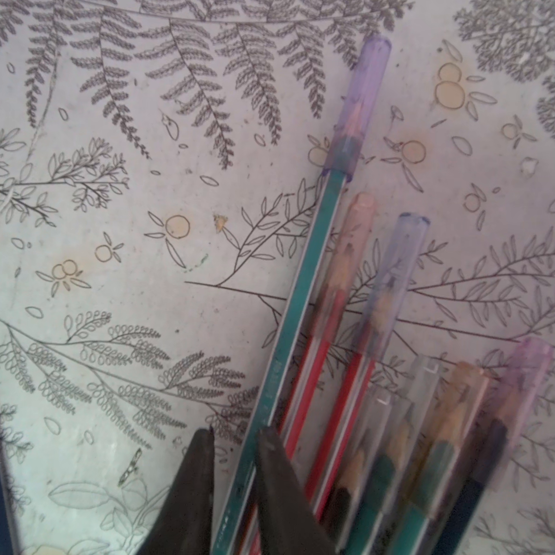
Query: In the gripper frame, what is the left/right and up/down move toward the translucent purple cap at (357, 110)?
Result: Shift 43 mm to the right and 86 mm up.
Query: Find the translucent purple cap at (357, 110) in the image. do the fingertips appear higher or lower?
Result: The fingertips are lower in the image.
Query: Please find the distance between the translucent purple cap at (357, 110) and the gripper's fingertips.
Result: That's about 114 mm.
